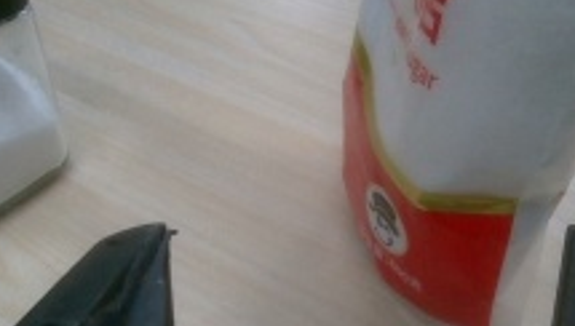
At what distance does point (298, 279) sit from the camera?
0.200 meters

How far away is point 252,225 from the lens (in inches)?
8.62

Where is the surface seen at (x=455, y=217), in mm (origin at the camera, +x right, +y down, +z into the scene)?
(42, 14, 144)

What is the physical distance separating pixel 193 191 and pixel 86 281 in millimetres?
156

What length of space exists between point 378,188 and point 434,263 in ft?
0.088

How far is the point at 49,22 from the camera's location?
33.9 cm

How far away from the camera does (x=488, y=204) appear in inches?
5.41

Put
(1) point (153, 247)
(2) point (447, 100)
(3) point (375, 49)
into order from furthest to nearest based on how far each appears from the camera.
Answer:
(3) point (375, 49), (2) point (447, 100), (1) point (153, 247)

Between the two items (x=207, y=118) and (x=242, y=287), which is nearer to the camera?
(x=242, y=287)

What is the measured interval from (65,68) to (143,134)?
0.239 ft

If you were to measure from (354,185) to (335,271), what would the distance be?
3.2 cm

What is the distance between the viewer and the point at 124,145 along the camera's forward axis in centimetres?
25.4

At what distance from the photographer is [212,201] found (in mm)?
229

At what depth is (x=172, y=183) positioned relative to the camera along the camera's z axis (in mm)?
236

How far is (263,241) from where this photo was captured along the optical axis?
213 mm

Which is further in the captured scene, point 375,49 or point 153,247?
point 375,49

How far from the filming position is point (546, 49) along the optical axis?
0.111m

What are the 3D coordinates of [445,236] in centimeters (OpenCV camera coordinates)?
(4.1, 1.9, 14.9)

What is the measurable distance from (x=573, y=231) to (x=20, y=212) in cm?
19.7

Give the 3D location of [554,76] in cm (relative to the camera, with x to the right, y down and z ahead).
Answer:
(5.2, -1.7, 11.3)

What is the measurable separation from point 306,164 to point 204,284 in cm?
7.4

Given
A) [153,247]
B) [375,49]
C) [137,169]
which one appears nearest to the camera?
[153,247]
